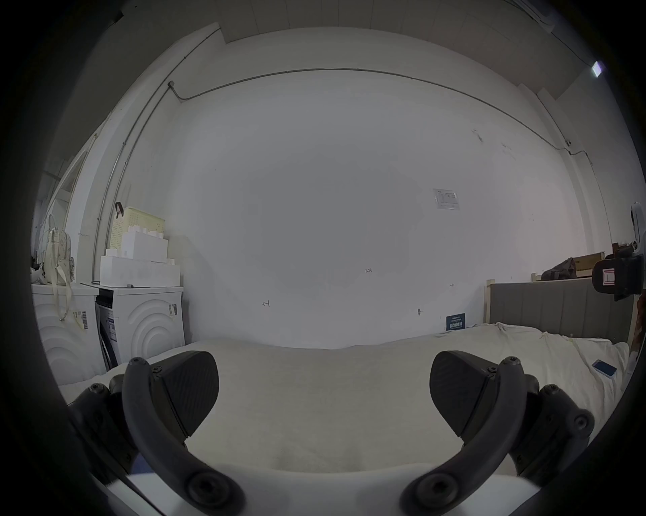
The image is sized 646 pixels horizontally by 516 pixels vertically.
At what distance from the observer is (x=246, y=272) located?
116.8 cm

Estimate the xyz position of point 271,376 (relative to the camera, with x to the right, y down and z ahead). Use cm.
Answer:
(-21.1, 47.4, 65.4)

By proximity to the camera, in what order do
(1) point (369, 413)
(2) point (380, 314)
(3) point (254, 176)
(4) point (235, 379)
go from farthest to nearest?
(3) point (254, 176) > (2) point (380, 314) > (4) point (235, 379) > (1) point (369, 413)

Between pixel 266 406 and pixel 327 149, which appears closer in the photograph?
pixel 266 406

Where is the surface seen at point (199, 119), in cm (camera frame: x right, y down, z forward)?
(-130.1, -146.5, 136.3)

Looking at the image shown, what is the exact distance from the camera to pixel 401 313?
3.648ft

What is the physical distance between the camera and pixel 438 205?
1.197 meters

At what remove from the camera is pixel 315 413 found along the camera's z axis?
0.428 m

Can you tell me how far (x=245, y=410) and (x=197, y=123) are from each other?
2344 millimetres

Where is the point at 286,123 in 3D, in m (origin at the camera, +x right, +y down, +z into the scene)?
(-0.307, -1.120, 1.302)

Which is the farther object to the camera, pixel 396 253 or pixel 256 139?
pixel 256 139

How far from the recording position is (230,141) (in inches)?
51.30

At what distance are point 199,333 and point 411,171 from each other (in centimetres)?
196.3

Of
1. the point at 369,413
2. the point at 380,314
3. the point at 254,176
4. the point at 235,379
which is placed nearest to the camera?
the point at 369,413

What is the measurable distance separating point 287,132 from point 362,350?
1.631 meters

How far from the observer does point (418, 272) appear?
1.144 metres

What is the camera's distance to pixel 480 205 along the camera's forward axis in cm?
119.4

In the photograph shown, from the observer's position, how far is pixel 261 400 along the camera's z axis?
0.476 metres

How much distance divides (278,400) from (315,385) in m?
0.167

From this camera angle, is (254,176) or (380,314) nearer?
(380,314)

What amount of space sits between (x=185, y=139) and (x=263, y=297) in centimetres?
177.0

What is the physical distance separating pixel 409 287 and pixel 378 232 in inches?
16.02

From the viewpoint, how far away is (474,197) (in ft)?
3.948
